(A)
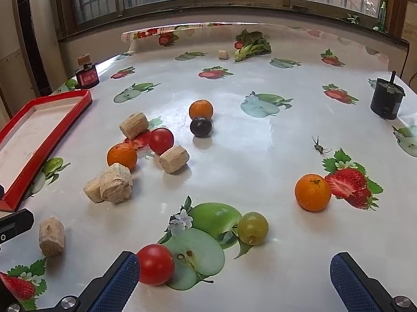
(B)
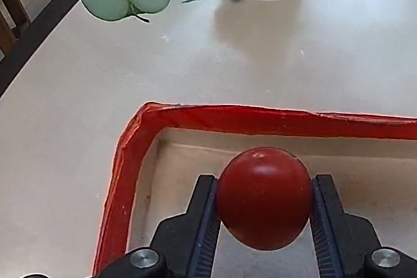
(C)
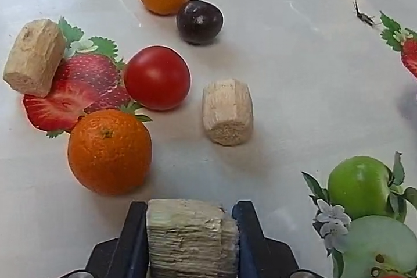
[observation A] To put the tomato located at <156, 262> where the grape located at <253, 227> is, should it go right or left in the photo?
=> right
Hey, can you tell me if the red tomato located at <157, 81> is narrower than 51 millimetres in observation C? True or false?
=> True
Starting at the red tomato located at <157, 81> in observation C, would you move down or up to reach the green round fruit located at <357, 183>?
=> down
